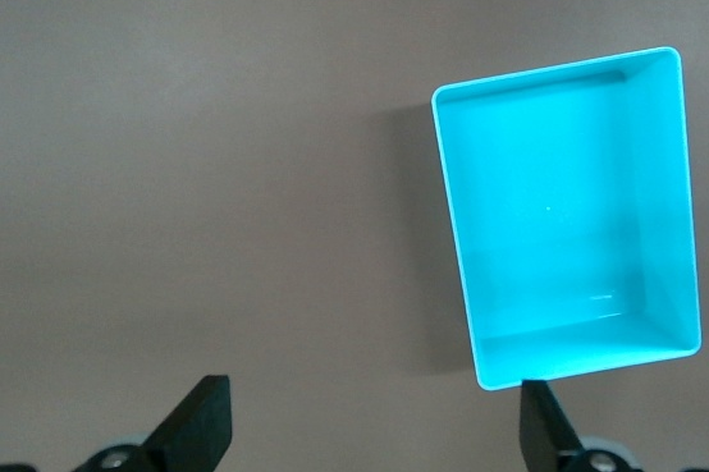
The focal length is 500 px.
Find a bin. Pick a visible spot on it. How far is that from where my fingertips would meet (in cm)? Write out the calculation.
Where the fingertips would meet: pixel (379, 388), depth ≈ 16.4 cm
Bin: pixel (570, 220), depth ≈ 60.2 cm
Forward = object depth - fingertip depth = 60.2 - 16.4 = 43.8 cm
Right of the fingertips ≈ 20.2 cm
Down from the fingertips ≈ -4.4 cm
Total distance = sqrt(forward^2 + right^2 + down^2) = sqrt(43.8^2 + 20.2^2 + (-4.4)^2) = 48.4 cm
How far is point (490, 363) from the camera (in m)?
0.577
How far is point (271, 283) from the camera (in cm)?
60.8
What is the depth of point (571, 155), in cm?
58.8
